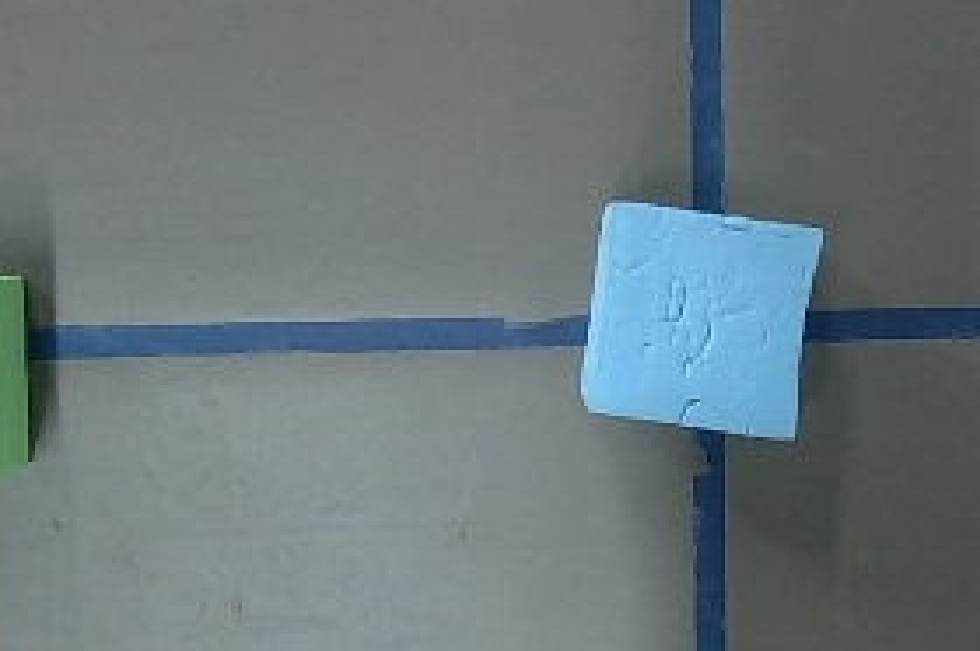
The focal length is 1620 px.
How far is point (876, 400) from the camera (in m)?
0.51
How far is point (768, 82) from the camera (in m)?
0.50
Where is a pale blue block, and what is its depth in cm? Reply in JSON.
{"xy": [698, 292], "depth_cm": 44.9}
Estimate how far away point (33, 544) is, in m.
0.52
